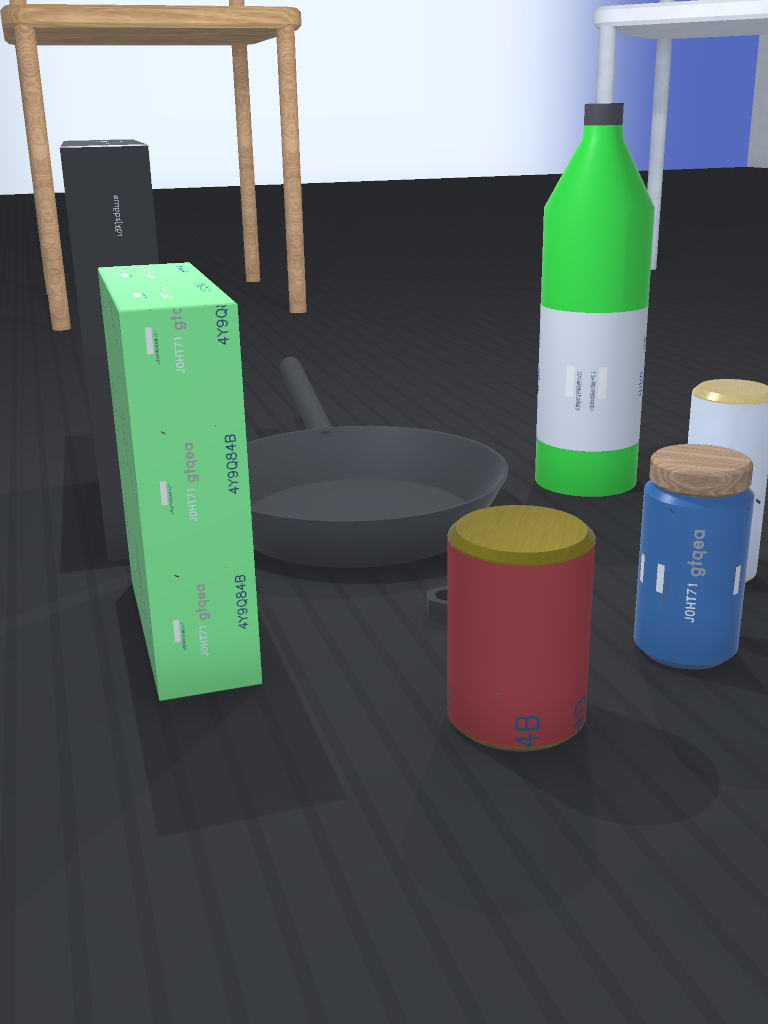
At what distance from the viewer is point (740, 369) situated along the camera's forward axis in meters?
1.33

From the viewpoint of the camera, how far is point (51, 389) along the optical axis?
4.260 feet

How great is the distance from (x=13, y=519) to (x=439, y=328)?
2.903 ft

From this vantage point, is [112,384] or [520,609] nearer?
[520,609]

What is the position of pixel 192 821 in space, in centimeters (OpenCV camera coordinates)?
(-8.9, 14.4, 49.7)

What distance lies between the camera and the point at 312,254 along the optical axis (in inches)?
98.69

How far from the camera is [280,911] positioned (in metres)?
0.44

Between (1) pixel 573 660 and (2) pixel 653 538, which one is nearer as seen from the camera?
(1) pixel 573 660

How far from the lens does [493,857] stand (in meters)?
0.47

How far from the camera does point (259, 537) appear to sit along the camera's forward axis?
0.78m

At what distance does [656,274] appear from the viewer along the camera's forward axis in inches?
82.94

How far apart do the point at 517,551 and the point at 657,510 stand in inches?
5.04

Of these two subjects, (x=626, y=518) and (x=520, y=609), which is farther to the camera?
(x=626, y=518)

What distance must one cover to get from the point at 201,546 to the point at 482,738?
0.591 feet

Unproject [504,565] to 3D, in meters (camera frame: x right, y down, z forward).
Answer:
(0.057, 0.025, 0.508)

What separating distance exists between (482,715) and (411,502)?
0.36m

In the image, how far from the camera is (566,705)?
21.28 inches

